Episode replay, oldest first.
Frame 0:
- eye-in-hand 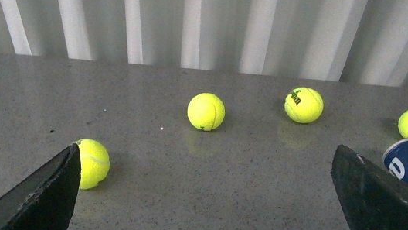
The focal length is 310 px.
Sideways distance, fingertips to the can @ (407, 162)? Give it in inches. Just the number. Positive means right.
11.6
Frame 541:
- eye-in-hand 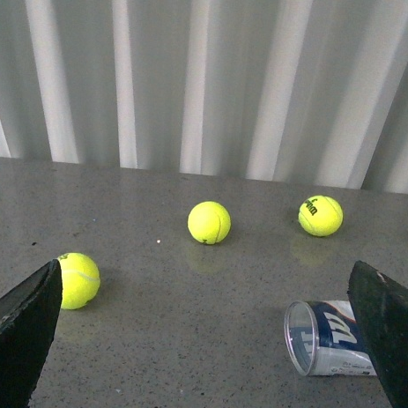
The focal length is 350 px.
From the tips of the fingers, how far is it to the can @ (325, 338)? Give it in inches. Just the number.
11.7
